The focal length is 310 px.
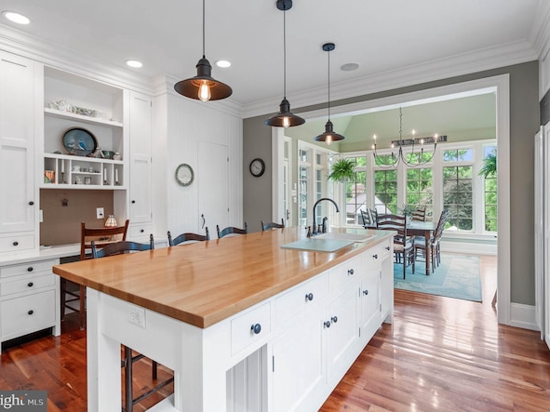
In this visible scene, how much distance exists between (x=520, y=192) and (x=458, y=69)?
1.44m

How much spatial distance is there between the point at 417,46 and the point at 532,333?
2944 millimetres

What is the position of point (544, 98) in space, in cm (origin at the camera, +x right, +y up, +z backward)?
(238, 95, -270)

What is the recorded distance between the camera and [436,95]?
3472 mm

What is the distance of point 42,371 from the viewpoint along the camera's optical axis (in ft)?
7.50

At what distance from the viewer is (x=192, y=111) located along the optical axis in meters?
4.24

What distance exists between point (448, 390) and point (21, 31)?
4.44 meters

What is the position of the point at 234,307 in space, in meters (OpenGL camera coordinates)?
(-0.14, -0.34, -1.04)

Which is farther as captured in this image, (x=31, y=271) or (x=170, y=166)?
(x=170, y=166)

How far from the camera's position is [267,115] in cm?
483

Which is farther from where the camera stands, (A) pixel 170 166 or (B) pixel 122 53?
(A) pixel 170 166

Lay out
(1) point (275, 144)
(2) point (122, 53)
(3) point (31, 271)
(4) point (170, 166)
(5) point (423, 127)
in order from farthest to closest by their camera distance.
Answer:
(5) point (423, 127), (1) point (275, 144), (4) point (170, 166), (2) point (122, 53), (3) point (31, 271)

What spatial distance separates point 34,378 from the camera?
86.8 inches

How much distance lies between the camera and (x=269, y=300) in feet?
4.18

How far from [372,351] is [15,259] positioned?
3080 millimetres

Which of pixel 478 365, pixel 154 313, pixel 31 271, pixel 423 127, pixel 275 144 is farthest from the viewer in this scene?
pixel 423 127

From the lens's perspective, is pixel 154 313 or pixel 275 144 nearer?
pixel 154 313

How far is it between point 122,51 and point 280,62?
166cm

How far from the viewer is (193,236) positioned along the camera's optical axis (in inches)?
107

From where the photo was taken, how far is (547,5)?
2.30 m

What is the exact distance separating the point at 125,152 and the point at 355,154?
5819 millimetres

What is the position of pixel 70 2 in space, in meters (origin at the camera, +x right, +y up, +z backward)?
(-1.58, 1.57, -2.41)

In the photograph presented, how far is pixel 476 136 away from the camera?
21.6 feet
